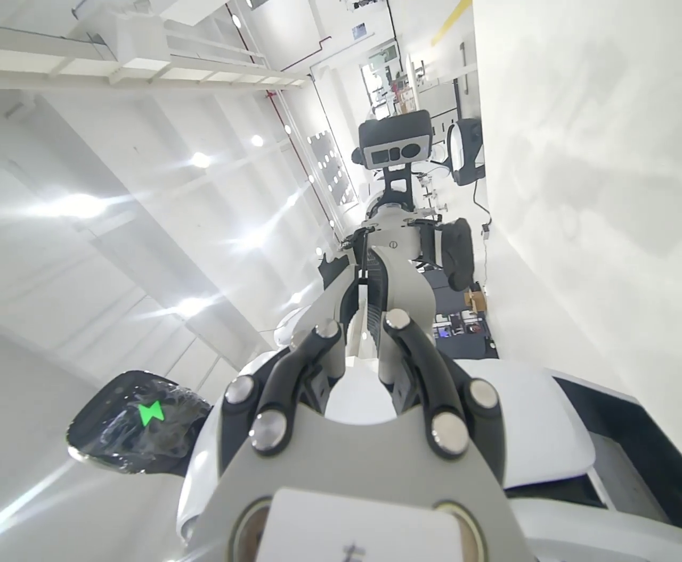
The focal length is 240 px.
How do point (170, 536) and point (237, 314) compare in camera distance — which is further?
point (237, 314)

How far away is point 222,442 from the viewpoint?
0.200 ft

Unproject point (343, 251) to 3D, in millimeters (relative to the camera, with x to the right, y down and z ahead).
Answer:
(-18, -12, 252)

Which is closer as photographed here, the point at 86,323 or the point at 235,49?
the point at 86,323

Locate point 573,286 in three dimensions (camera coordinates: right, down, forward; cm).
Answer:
(27.2, 3.0, 30.4)

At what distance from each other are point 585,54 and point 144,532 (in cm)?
487.9

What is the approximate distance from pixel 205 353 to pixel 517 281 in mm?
5096

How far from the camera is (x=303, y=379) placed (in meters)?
0.072

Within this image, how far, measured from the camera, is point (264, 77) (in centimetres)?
540.7

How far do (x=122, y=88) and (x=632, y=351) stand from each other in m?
5.833

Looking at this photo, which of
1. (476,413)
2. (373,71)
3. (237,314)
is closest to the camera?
(476,413)

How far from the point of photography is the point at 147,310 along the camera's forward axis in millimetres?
3714

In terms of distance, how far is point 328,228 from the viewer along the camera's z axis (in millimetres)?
7501

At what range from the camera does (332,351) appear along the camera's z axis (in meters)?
0.082

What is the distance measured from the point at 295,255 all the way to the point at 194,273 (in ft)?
7.855

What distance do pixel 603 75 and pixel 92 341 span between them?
4.951 metres

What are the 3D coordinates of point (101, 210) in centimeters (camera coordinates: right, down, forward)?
(-355.6, -71.9, 325.1)

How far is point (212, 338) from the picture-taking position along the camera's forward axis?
4.420m

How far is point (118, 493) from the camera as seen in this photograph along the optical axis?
2.540 metres

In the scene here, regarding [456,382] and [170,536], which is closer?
[456,382]

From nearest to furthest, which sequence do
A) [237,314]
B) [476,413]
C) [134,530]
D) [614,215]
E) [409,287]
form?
[476,413] → [409,287] → [614,215] → [134,530] → [237,314]

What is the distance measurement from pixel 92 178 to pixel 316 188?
467.0 centimetres

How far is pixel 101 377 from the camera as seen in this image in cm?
319.8
